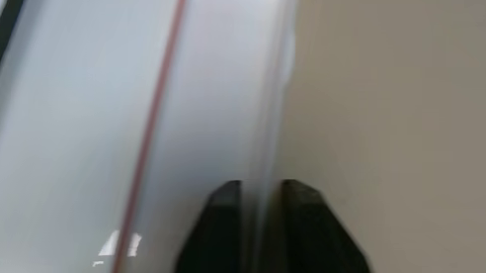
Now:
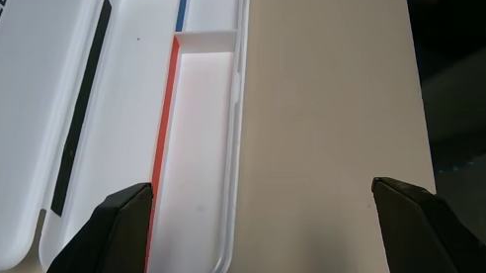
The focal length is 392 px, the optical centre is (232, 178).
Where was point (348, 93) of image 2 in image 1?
out of view
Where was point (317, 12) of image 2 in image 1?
out of view
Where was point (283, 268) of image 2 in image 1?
out of view
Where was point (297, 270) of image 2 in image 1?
out of view
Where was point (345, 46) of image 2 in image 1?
out of view
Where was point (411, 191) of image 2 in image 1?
on the gripper
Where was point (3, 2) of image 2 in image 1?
out of view
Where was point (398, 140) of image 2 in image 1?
out of view
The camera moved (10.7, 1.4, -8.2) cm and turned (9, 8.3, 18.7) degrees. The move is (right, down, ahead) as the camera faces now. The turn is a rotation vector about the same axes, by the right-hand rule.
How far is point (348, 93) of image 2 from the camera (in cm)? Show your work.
In image 1: out of view, so can't triangulate
Estimated depth ≈ 22.2 cm
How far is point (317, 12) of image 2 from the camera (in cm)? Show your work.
In image 1: out of view, so can't triangulate
Estimated depth ≈ 24.8 cm
